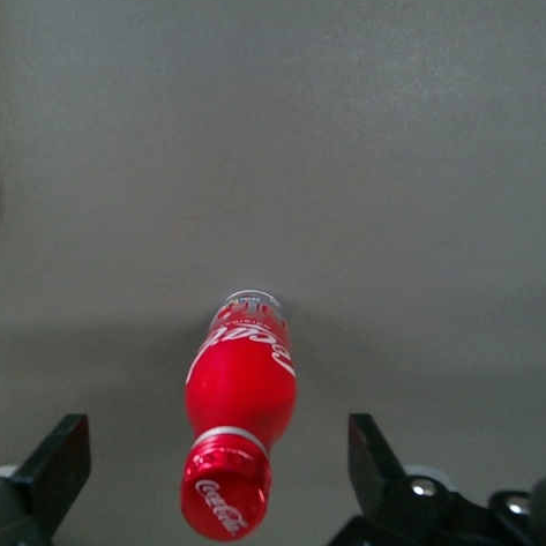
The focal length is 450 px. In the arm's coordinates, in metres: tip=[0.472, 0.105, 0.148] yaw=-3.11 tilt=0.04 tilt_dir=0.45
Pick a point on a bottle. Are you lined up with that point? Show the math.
Bottle: at (240, 381)
Where the gripper would land: (213, 422)
Offset right in the image: about 0.009 m
Offset up in the image: about 0.008 m
Image right, in the arm's axes = (cos(yaw), sin(yaw)) = (cos(-3.11), sin(-3.11)) = (-1.000, -0.032)
Image up, in the arm's axes = (-sin(yaw), cos(yaw)) = (0.032, -1.000)
Move = offset right * image right + offset up * image up = 0.009 * (-1.000, -0.032) + 0.008 * (0.032, -1.000) = (-0.009, -0.008) m
Target = tip + move = (0.472, 0.105) + (-0.009, -0.008) = (0.463, 0.097) m
Length of the move = sqrt((-0.009)^2 + (-0.008)^2) = 0.012 m
Lined up (within 0.02 m)? 0.012 < 0.02, so yes
